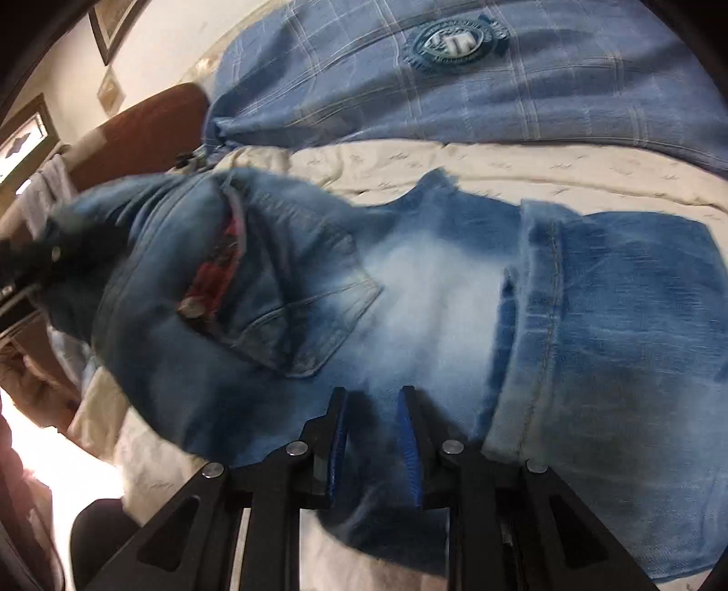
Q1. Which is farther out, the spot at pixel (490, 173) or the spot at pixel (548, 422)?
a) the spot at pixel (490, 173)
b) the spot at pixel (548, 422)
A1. a) the spot at pixel (490, 173)

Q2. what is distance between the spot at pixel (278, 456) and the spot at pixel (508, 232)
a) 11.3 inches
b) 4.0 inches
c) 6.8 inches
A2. c) 6.8 inches

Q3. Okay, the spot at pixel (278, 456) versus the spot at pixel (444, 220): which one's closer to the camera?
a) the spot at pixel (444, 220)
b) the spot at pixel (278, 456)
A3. b) the spot at pixel (278, 456)

